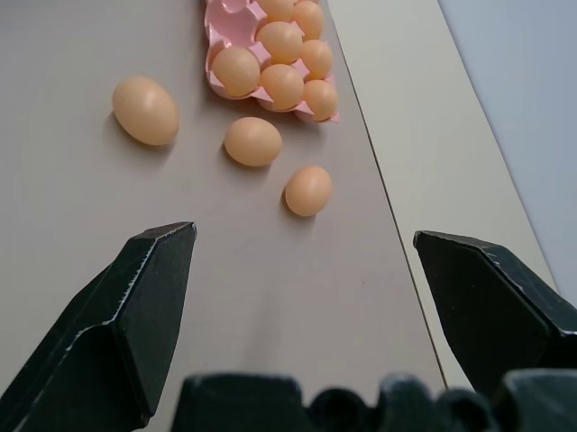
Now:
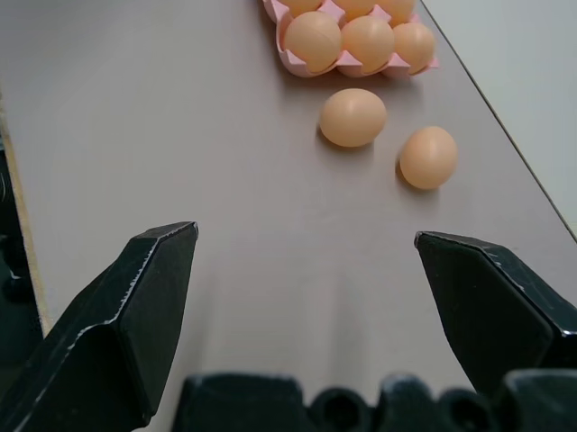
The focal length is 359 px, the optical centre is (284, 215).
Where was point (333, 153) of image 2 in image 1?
[231, 168]
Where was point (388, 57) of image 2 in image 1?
[296, 102]
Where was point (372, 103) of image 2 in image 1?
[271, 135]
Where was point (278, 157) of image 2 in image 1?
[180, 159]
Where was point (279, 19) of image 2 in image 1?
[212, 45]
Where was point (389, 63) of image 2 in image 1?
[296, 107]
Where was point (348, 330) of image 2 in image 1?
[202, 315]
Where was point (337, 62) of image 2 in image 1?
[252, 94]
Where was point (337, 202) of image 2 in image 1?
[223, 209]
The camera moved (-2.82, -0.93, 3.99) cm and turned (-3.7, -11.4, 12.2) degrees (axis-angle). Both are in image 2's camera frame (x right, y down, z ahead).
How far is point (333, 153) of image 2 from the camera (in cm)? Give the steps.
Same point in image 1: (231, 168)
Lens distortion: small
With the camera's turn undone = (231, 168) rotated by (3.7, 11.4, -12.2) degrees = (291, 150)
Shift in x = 291 - 333 = -42 px
Pixels from centre = 291 - 284 = 7 px
Depth = (focal length · move right - pixels from centre · move ahead) / shift = (359 · (-2.82) - 7 · 3.99) / (-42) = (-1012.38 - 27.93) / (-42) = -1040.31 / (-42) = 24.8 cm
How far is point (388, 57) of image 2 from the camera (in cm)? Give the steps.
Same point in image 1: (296, 102)
Lens distortion: small
With the camera's turn undone = (296, 102) rotated by (3.7, 11.4, -12.2) degrees = (341, 66)
Shift in x = 341 - 388 = -47 px
Pixels from centre = 341 - 284 = 57 px
Depth = (focal length · move right - pixels from centre · move ahead) / shift = (359 · (-2.82) - 57 · 3.99) / (-47) = (-1012.38 - 227.43) / (-47) = -1239.81 / (-47) = 26.4 cm
